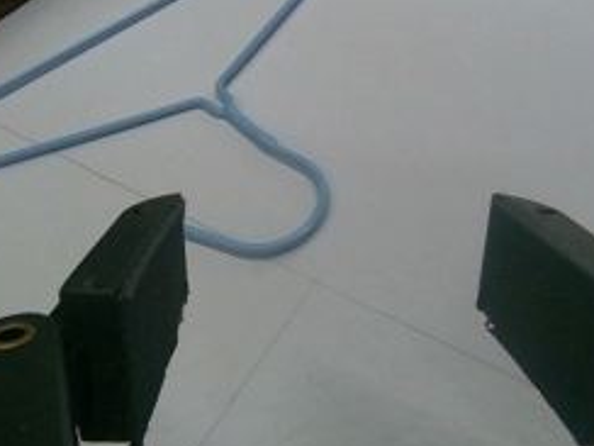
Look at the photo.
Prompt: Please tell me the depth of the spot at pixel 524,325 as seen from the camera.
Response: 88 millimeters

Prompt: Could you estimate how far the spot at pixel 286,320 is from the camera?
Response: 180 millimeters

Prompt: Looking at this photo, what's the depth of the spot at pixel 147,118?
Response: 253 millimeters

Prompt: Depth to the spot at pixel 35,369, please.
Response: 61 millimeters

